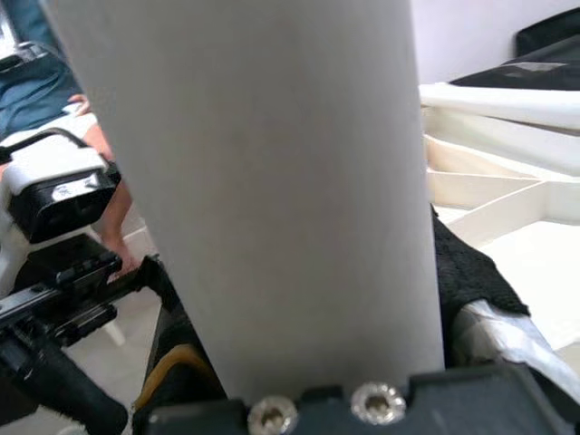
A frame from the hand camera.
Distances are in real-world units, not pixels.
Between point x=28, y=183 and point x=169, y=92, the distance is 16.6 cm.
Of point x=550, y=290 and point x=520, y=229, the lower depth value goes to point x=550, y=290.
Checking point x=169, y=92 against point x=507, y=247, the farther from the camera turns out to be point x=507, y=247.
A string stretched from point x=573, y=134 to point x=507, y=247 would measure 11.7 cm.
